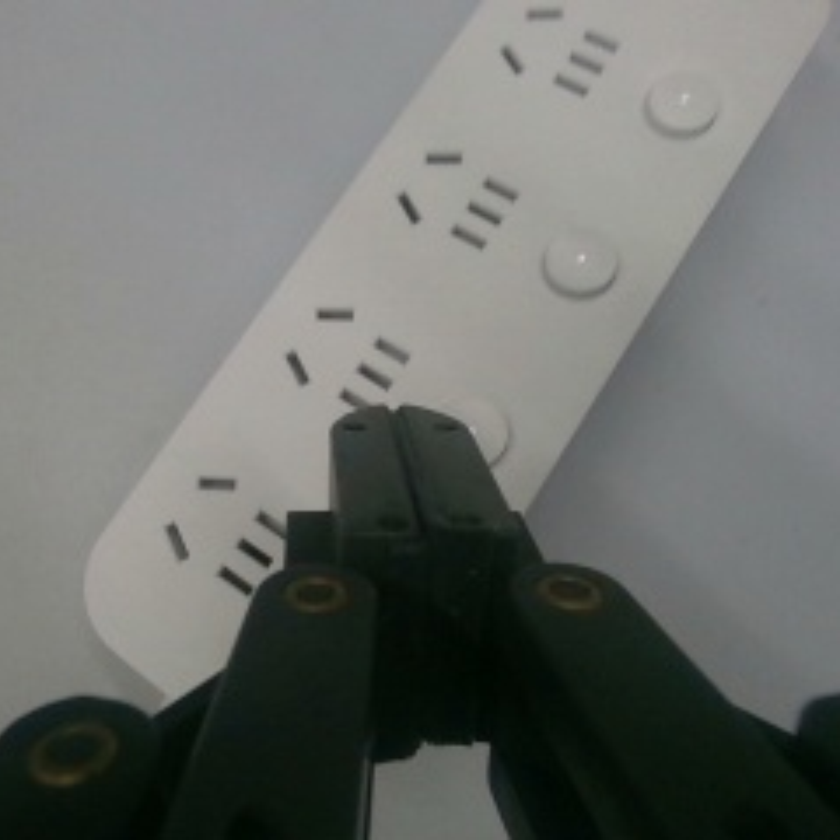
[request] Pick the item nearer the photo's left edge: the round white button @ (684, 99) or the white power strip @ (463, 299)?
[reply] the white power strip
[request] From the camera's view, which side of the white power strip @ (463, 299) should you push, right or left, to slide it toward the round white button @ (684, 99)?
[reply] left
